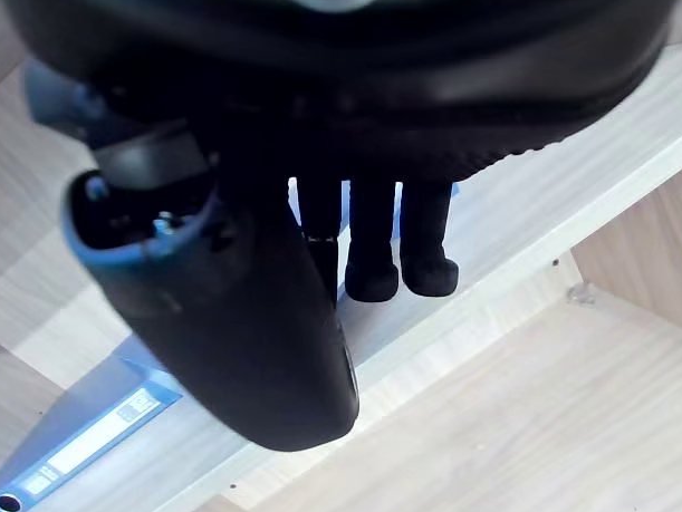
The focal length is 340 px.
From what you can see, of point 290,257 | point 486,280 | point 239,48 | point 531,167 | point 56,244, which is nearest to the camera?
point 239,48

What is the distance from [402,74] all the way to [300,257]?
35 mm

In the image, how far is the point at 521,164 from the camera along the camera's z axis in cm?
26.7

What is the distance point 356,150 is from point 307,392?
0.05 metres

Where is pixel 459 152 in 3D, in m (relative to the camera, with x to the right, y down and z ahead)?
(0.022, -0.019, 0.063)

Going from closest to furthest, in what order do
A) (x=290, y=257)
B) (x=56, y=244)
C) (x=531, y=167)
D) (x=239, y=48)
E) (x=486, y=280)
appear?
1. (x=239, y=48)
2. (x=290, y=257)
3. (x=486, y=280)
4. (x=531, y=167)
5. (x=56, y=244)

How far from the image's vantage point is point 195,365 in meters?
0.06

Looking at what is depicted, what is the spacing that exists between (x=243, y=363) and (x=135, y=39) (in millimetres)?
51

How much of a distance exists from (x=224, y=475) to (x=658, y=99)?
0.38 meters

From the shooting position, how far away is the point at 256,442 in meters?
0.09

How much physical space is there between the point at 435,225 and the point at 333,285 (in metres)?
0.05

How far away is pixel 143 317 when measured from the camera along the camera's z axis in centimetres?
5.3

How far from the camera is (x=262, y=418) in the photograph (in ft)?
0.26

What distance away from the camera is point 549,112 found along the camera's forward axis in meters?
0.05

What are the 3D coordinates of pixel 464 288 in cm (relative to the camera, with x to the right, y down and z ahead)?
(7.3, 1.9, 19.6)

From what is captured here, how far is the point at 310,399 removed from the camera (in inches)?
3.16

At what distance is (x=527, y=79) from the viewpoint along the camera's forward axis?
4.8 centimetres

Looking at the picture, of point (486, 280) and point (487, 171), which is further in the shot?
point (487, 171)

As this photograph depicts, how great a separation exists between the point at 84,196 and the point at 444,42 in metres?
0.05

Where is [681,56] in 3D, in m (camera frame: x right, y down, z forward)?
(0.248, -0.146, 0.232)

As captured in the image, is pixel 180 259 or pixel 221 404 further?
pixel 221 404

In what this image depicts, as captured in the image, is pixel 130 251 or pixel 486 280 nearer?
pixel 130 251

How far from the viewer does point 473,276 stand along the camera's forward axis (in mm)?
200
